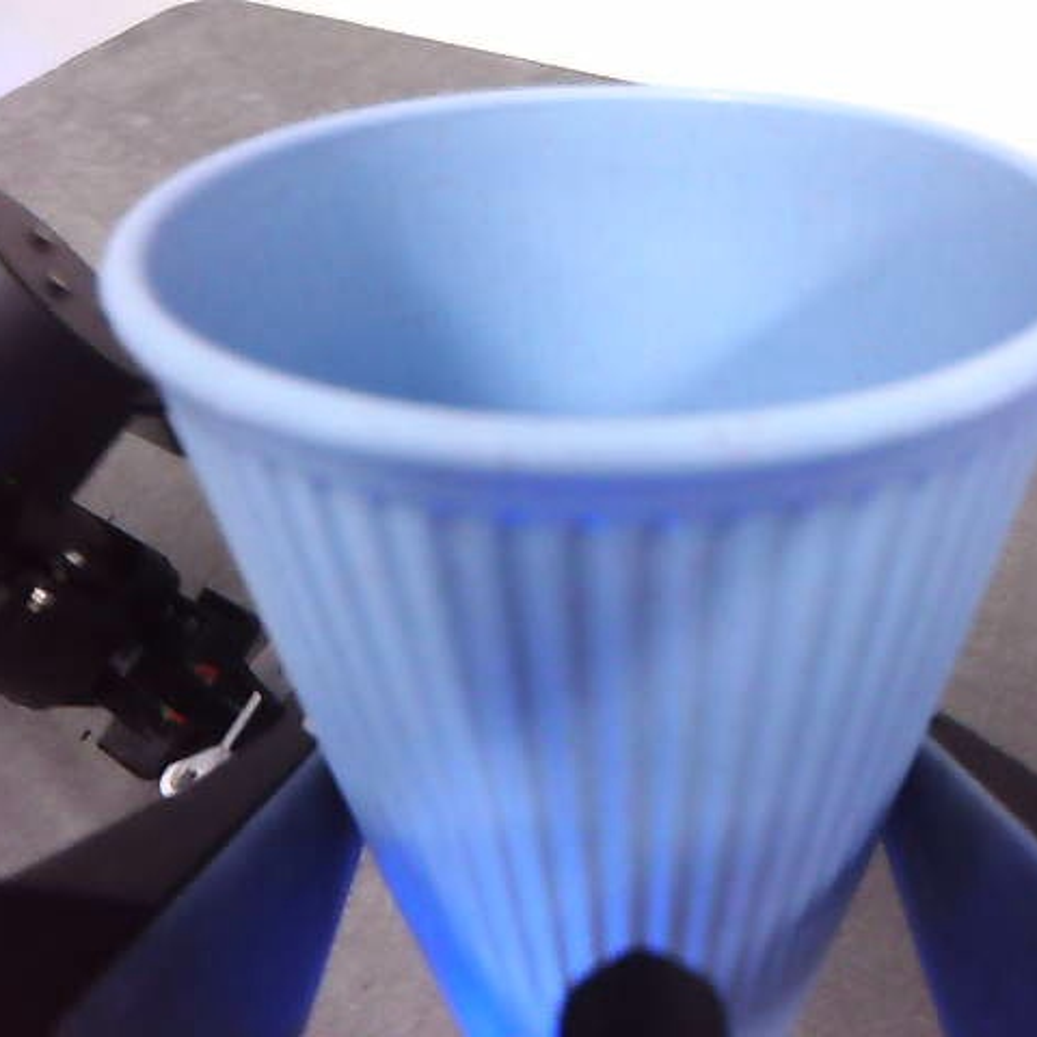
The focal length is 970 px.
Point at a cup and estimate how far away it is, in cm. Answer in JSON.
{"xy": [400, 329], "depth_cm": 11.2}
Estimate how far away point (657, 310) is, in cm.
12.2
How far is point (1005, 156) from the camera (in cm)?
8.9
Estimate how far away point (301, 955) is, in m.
0.100
